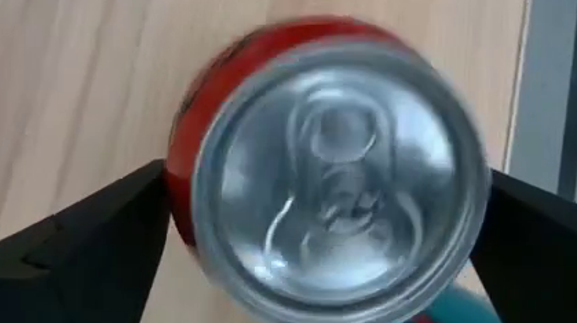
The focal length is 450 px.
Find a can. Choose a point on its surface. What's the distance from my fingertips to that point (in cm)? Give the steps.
Where the fingertips would meet: at (316, 175), depth ≈ 10.9 cm
Can: at (329, 177), depth ≈ 8.2 cm
Ahead = object depth − fingertip depth = 8.2 − 10.9 = -2.7 cm
Right of the fingertips ≈ 0.0 cm
Down from the fingertips ≈ -0.4 cm
Total distance = √(ahead² + right² + down²) = √((-2.7)² + 0.0² + (-0.4)²) = 2.7 cm
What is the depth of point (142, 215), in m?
0.087
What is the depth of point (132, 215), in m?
0.083
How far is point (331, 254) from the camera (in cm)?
8.2
